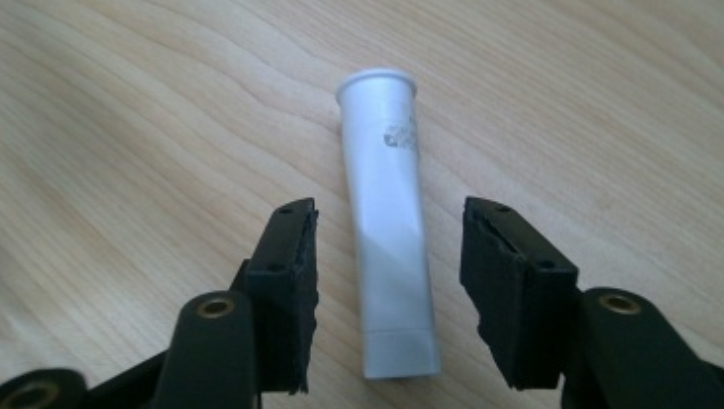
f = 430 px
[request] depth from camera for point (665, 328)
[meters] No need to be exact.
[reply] 0.06 m
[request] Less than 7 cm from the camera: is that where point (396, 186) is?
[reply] No
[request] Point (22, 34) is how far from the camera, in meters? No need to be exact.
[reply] 0.16 m
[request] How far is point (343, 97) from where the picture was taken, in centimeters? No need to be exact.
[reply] 13 cm
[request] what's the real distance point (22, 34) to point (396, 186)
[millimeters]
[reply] 155 mm
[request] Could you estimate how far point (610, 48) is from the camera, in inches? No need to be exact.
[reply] 7 in
